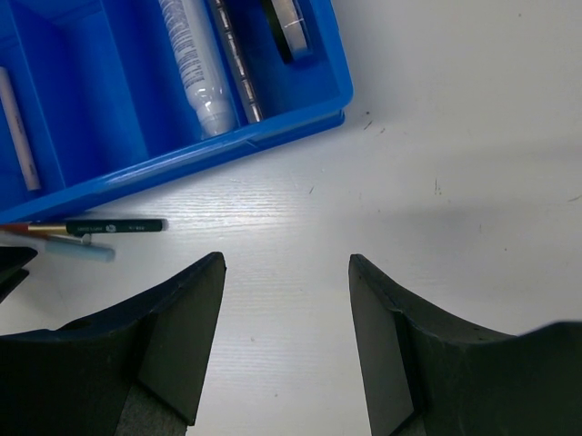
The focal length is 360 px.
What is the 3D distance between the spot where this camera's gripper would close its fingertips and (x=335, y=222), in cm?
19.8

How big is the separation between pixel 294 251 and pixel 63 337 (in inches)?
11.43

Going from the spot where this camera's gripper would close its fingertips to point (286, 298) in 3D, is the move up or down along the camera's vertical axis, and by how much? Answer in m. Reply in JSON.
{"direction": "down", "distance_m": 0.063}

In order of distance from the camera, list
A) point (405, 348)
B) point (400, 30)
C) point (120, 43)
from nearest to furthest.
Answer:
point (405, 348) < point (120, 43) < point (400, 30)

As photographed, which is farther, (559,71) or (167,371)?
(559,71)

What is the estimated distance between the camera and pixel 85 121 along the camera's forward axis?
351 millimetres

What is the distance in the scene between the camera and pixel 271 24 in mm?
280

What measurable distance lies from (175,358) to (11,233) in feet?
1.29

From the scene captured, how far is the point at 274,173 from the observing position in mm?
347

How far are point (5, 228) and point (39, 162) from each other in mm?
80

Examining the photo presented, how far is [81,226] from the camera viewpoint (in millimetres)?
357

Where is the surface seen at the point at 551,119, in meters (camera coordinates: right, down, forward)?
(0.226, -0.086, 0.316)

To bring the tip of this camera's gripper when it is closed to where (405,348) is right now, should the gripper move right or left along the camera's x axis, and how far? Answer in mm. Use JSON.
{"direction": "right", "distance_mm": 27}

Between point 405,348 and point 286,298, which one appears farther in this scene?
point 286,298

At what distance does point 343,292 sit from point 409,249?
7.5 centimetres

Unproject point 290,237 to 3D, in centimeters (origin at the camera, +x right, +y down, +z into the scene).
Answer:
(-0.8, 2.2, 34.8)

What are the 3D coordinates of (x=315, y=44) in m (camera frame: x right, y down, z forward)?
(0.015, -0.155, 0.323)

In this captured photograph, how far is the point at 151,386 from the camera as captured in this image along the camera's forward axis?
79 millimetres

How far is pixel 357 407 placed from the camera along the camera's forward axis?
0.35 meters

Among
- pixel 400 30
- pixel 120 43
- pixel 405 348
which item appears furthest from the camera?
pixel 400 30

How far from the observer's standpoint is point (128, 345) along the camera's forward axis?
69 millimetres

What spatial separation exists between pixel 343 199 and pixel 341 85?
0.12m

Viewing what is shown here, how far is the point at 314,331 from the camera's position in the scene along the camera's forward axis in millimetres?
350

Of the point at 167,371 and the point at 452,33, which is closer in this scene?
the point at 167,371

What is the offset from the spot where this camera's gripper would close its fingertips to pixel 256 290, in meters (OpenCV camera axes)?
(-0.036, 0.055, 0.206)

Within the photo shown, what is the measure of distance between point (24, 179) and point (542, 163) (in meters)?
0.50

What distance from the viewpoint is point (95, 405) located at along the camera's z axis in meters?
0.06
